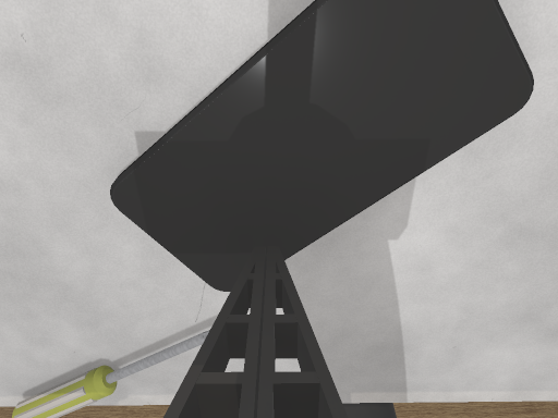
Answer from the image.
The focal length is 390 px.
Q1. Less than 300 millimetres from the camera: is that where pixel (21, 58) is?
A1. Yes.

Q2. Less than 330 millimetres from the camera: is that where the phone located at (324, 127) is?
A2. Yes.

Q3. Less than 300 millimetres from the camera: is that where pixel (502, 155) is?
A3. Yes.

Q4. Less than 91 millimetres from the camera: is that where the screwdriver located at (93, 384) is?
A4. No.

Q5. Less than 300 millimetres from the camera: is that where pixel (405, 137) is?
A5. Yes.

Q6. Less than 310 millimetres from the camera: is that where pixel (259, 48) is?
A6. Yes.

